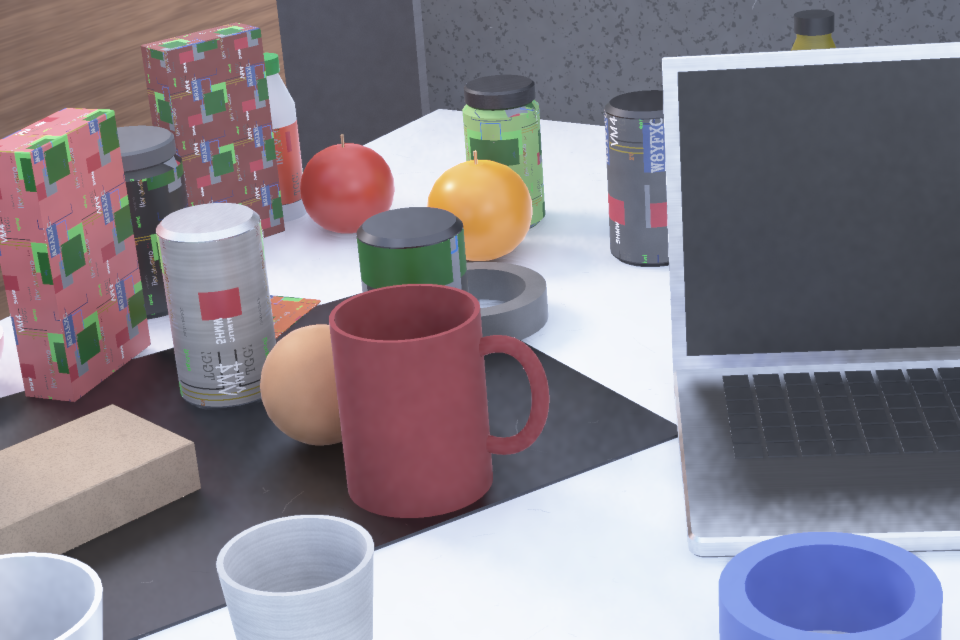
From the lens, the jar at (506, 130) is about 52.8 in away.
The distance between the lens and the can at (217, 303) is 42.0 in.
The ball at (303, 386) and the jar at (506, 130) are 16.1 in apart.
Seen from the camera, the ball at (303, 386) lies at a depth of 39.4 in.
